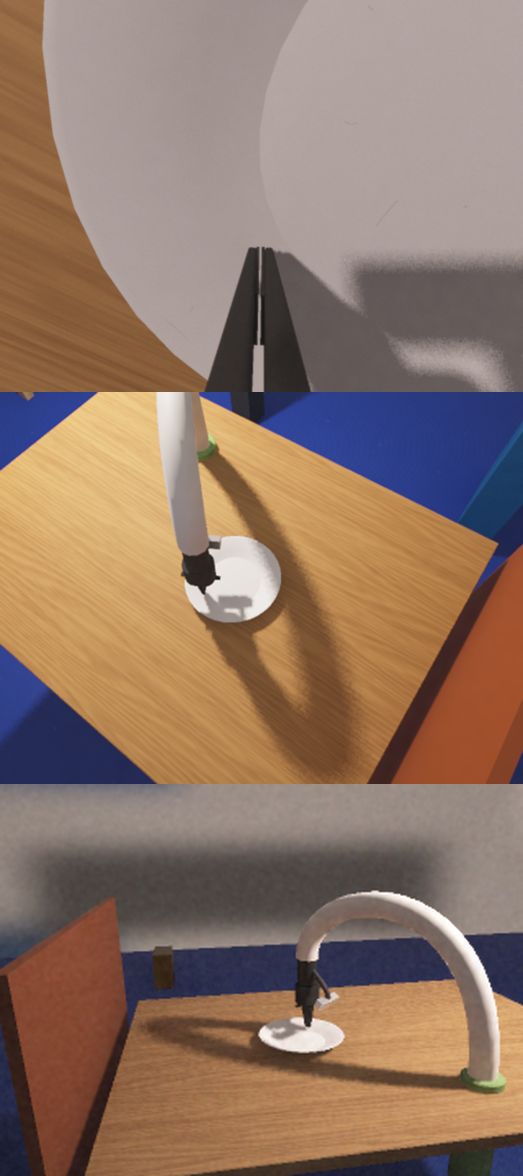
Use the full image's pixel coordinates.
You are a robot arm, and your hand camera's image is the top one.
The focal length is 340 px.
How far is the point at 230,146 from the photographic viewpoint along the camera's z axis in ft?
0.316

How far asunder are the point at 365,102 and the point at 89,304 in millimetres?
129

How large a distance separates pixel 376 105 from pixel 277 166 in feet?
0.105

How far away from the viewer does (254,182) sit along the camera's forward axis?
10.3cm

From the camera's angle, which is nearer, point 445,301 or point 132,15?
point 132,15

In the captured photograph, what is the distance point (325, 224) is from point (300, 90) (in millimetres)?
43

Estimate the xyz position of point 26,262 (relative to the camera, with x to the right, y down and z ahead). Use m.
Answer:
(-0.090, 0.025, 0.131)

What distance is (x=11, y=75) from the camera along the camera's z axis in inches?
3.91

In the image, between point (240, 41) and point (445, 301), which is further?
point (445, 301)

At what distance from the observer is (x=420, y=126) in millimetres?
93

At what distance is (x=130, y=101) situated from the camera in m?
0.082

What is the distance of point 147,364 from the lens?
15.2 cm

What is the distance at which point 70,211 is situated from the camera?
0.389 ft

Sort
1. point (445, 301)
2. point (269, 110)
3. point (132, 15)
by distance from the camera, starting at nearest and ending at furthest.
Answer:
point (132, 15), point (269, 110), point (445, 301)

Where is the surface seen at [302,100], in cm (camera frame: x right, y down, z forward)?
(1.1, -2.6, 9.2)

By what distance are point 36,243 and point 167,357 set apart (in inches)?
2.83

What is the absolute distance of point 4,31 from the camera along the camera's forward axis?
94 millimetres
